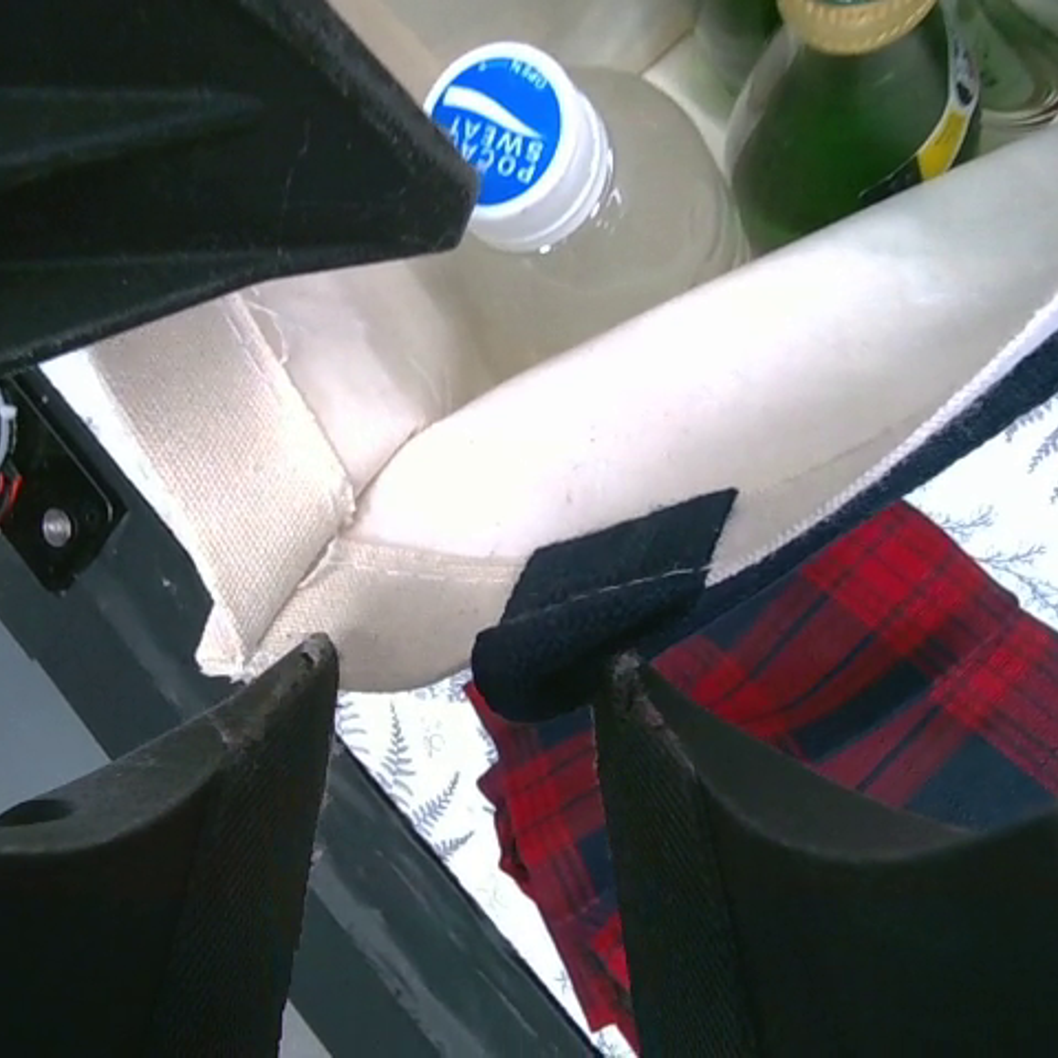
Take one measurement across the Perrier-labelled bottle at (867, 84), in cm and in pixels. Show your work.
True size ≈ 6.4 cm
Opposite edges: (728, 146), (962, 43)
Apparent size = √((962 - 728)² + (146 - 43)²) = 256 px
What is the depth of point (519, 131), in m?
0.142
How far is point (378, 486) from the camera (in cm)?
14.9
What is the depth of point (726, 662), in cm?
31.4
